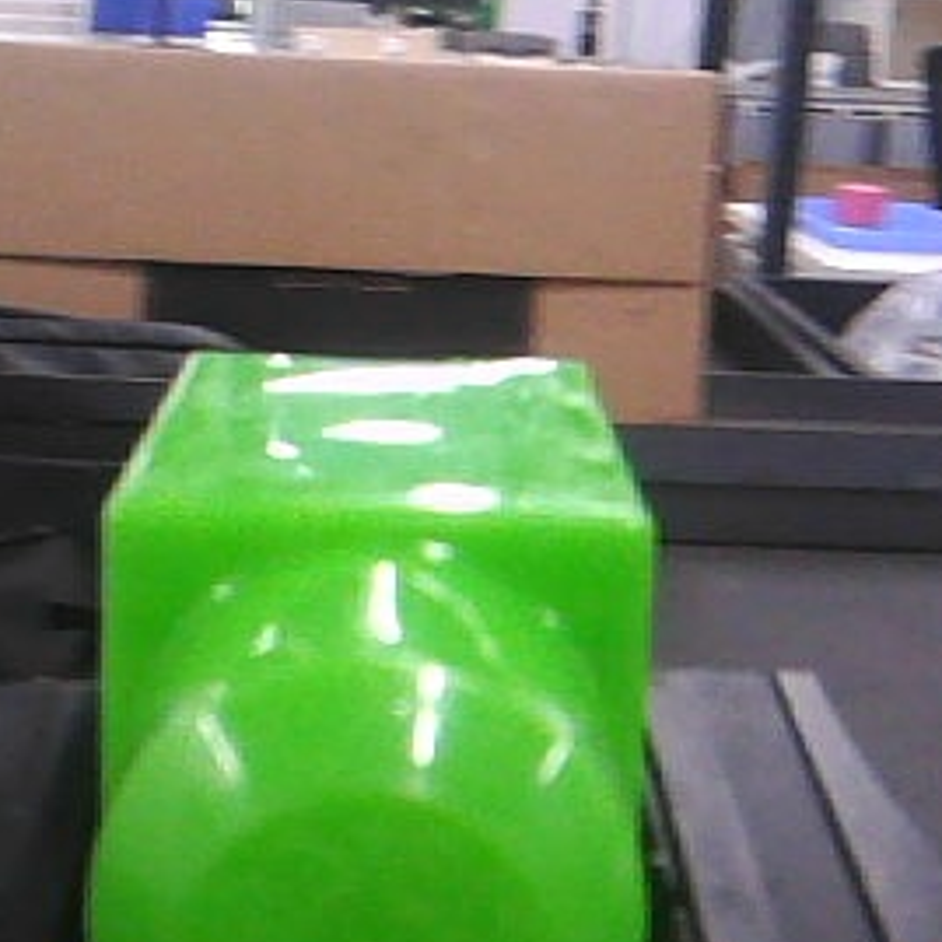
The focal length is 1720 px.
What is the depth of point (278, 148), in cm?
101.6
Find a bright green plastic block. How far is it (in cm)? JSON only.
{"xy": [365, 877], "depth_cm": 8.1}
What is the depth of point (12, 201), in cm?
101.3
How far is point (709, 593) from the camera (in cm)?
98.4
